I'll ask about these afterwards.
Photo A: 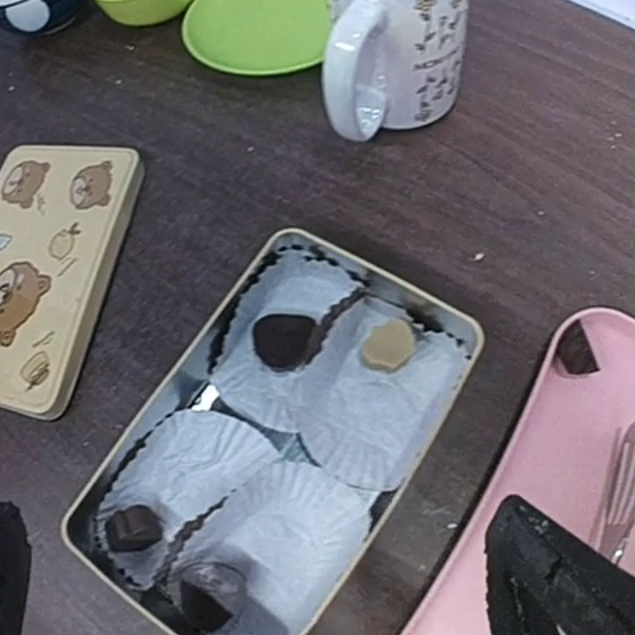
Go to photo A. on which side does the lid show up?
left
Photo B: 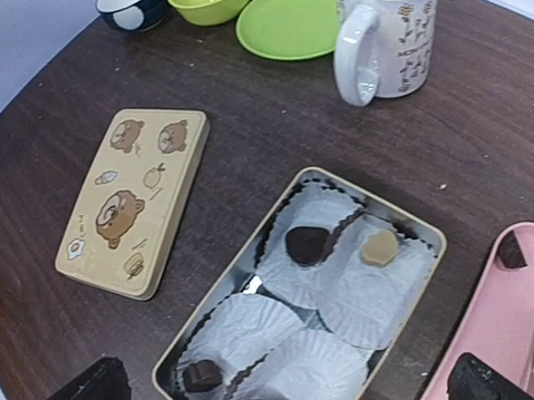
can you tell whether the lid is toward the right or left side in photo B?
left
